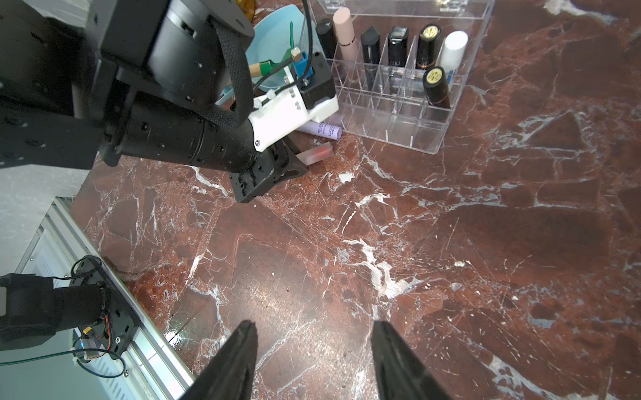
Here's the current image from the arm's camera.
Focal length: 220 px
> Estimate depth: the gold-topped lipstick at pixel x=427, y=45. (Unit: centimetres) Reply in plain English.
The gold-topped lipstick at pixel x=427, y=45 is at a depth of 21.9 cm.
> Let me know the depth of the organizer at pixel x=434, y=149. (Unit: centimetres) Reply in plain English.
The z-distance from the camera to the organizer at pixel x=434, y=149 is 26.9 cm.
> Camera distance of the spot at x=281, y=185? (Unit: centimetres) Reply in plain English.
The camera is separated from the spot at x=281, y=185 by 33.4 cm.
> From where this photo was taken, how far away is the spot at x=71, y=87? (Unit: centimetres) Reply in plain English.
As far as I can tell, the spot at x=71, y=87 is 12.9 cm from the camera.
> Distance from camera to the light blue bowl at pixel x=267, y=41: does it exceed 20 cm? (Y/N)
Y
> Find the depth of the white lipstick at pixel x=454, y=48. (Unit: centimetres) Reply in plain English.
The estimated depth of the white lipstick at pixel x=454, y=48 from the camera is 21.5 cm.
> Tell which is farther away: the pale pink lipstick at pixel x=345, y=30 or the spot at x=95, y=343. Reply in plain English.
Of the two, the pale pink lipstick at pixel x=345, y=30 and the spot at x=95, y=343, the farther is the spot at x=95, y=343.
